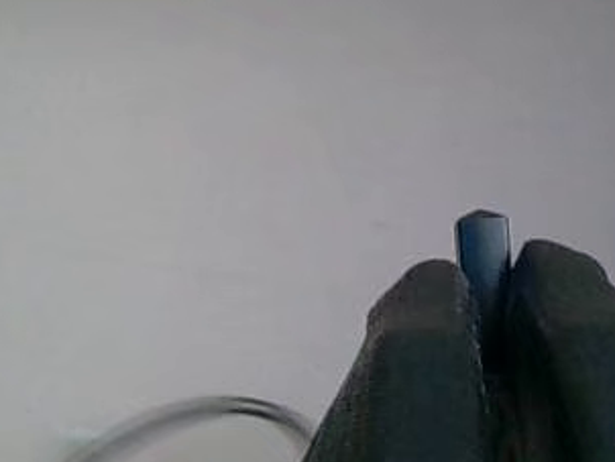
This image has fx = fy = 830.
Operator: Tell me if pixel (172, 296) is nearer to the camera than 500 millimeters.
Robot: no
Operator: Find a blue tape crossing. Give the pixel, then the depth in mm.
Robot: I can't answer that: there isn't a blue tape crossing in the photo.
Operator: Is pixel (465, 326) further back in the scene than pixel (351, 47)?
Robot: no
